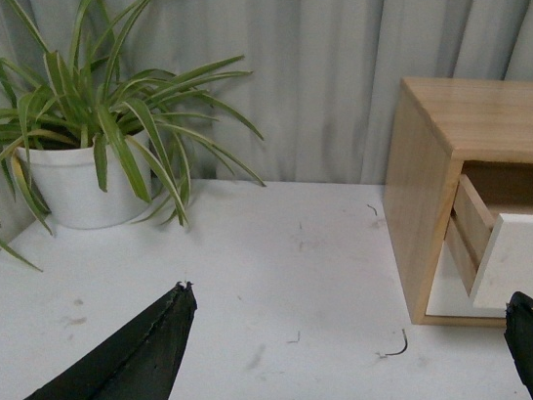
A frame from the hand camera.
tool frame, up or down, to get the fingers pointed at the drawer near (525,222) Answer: Down.
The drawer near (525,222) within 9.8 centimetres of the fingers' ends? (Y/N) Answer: N.
